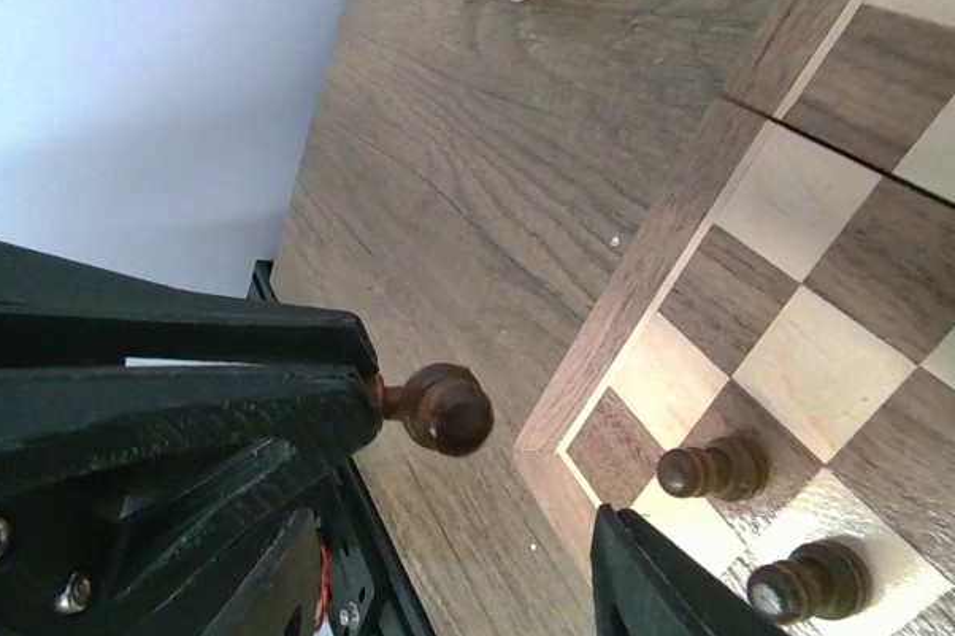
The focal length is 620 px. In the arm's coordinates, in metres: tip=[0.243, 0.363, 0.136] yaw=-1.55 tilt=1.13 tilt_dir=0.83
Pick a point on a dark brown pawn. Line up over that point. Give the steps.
Dark brown pawn: pixel (822, 582)
Spot straight below the gripper: (790, 519)
Offset right in the image ~ 0.013 m
Offset up in the image ~ -0.011 m
Image right, in the arm's axes = (cos(yaw), sin(yaw)) = (cos(-1.55), sin(-1.55)) = (0.021, -1.000)
Image up, in the arm's axes = (-sin(yaw), cos(yaw)) = (1.000, 0.021)
Move = offset right * image right + offset up * image up = 0.013 * (0.021, -1.000) + (-0.011) * (1.000, 0.021) = (-0.011, -0.013) m
New position = tip + move = (0.243, 0.363) + (-0.011, -0.013) = (0.232, 0.350) m
Distance to move = sqrt((-0.011)**2 + (-0.013)**2) = 0.017 m
Lined up before the move (within 0.02 m)? 0.017 < 0.02, so yes
